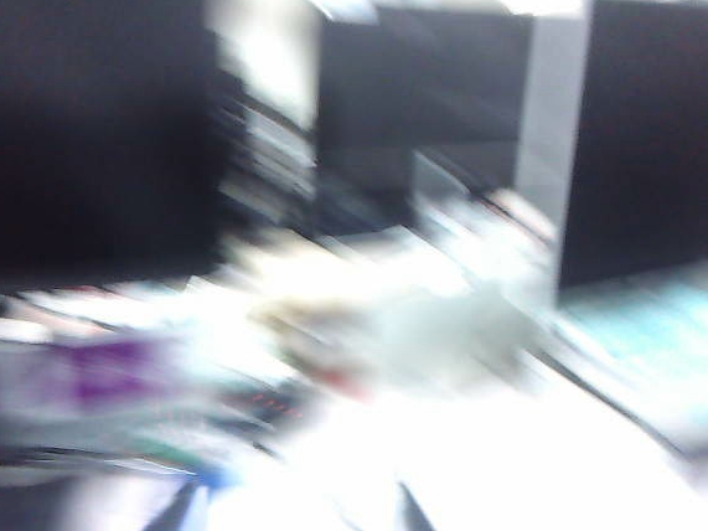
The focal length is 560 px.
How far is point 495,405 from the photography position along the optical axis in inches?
28.46

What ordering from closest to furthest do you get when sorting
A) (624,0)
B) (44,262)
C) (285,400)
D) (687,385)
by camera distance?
(44,262), (624,0), (687,385), (285,400)

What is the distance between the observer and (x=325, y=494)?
56.2 centimetres

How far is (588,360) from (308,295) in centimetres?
35.5

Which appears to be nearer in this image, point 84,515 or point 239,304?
point 84,515

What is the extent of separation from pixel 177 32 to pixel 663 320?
2.222 ft

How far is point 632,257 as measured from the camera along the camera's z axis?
58.8cm

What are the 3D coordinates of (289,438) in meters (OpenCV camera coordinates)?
(-0.075, 0.201, 0.651)

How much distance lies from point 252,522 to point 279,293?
31.5 centimetres

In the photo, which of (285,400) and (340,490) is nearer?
(340,490)

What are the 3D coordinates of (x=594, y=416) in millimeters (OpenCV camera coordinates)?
(277, 174, 650)

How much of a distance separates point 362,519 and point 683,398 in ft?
1.127

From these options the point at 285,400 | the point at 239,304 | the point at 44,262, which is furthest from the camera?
the point at 239,304

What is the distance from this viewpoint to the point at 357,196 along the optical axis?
872 mm

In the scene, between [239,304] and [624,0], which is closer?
[624,0]

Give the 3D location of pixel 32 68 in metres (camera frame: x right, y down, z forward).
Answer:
(-0.199, -0.122, 0.353)

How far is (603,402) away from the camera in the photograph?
0.638 meters

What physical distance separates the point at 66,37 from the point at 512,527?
52.6 centimetres

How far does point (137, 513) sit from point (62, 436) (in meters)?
0.123

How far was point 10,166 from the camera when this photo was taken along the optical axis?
0.372m

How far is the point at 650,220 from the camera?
57.9 cm

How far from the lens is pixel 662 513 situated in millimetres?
532

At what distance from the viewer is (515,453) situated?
62.4 cm
